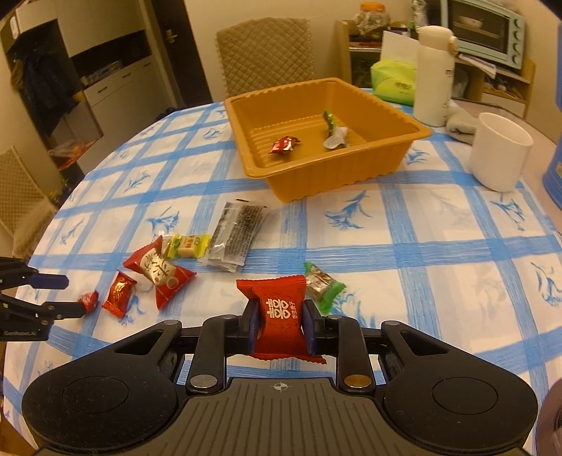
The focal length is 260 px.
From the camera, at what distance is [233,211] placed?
0.903 ft

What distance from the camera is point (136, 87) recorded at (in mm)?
2141

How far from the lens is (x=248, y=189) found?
0.33 meters

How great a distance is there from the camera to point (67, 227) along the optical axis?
373mm

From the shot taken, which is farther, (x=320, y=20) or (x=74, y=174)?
(x=74, y=174)

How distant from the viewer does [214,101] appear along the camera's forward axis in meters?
1.38

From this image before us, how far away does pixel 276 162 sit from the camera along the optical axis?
1.192 feet

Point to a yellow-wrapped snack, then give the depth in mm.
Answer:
(186, 246), 269 mm

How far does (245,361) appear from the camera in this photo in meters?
0.19

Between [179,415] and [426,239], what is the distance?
26.2cm

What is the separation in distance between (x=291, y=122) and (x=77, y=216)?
44.3 centimetres

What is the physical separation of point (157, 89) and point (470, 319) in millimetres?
3412

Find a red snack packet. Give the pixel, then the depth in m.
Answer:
[279, 316], 0.125 m

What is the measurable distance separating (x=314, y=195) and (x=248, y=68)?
1057mm

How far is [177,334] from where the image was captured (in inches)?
3.29

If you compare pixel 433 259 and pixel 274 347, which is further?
pixel 433 259

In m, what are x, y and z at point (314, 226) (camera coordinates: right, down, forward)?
(0.035, -0.016, 0.274)

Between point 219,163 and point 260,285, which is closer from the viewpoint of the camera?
point 260,285

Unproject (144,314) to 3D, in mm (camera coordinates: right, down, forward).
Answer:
(-138, 73, 234)

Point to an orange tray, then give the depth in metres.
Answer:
(256, 116), 0.433 metres

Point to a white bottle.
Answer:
[434,75]

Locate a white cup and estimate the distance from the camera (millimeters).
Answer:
(499, 154), 224 millimeters

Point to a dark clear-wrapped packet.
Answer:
(237, 233)
